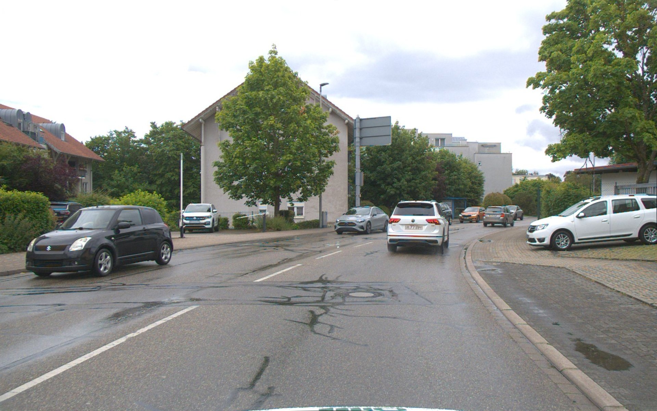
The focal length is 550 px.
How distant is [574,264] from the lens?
13143 mm

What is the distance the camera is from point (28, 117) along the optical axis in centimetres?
5774

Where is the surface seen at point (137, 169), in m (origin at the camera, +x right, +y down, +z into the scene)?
(-26.55, -4.23, 74.65)

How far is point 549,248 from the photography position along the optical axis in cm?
1761

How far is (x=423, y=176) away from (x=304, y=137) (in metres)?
21.8

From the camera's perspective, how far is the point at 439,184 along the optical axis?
200ft

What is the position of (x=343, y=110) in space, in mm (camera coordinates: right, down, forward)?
(791, -7031, 44536)

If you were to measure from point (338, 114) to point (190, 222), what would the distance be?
1996 cm

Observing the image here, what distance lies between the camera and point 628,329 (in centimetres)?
678

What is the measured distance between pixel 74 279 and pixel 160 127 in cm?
7224

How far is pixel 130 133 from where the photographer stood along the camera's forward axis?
3065 inches

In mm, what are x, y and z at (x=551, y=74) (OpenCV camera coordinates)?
(8534, -4782, 21685)

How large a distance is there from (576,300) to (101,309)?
7.23 m

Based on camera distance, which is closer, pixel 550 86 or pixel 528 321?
pixel 528 321

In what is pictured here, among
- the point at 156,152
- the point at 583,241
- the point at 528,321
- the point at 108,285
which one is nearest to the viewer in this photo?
the point at 528,321

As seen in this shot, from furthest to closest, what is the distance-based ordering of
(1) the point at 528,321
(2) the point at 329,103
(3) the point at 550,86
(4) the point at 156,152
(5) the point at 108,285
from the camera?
(4) the point at 156,152
(2) the point at 329,103
(3) the point at 550,86
(5) the point at 108,285
(1) the point at 528,321

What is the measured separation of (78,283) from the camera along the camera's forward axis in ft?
35.5

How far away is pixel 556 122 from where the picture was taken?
23.6 m

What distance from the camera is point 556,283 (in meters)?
10.6

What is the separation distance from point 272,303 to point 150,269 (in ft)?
18.2

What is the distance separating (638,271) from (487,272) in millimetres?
3076

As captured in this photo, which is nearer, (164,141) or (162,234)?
(162,234)

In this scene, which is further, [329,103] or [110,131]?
[110,131]
